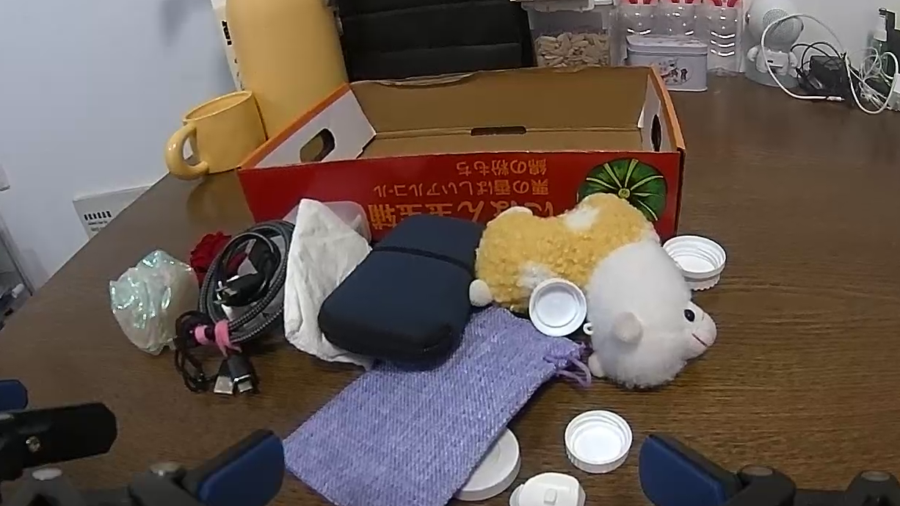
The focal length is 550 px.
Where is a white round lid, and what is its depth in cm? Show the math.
Position in the image: (497, 471)
Edge pixels: (474, 501), (518, 442)
Apparent span = √((518 - 474)² + (501 - 442)²) = 74 px
Actual span ≈ 3.2 cm
Depth = focal length × actual span / apparent span = 550 × 3.2 / 74 = 23.8 cm
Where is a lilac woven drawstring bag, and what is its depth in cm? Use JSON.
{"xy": [398, 441], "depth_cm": 24.6}
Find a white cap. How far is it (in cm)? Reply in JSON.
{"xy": [599, 441], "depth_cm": 23.0}
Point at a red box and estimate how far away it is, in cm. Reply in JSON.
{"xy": [513, 113], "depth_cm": 54.2}
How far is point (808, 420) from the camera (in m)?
0.226
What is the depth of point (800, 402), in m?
0.234
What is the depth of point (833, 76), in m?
0.587
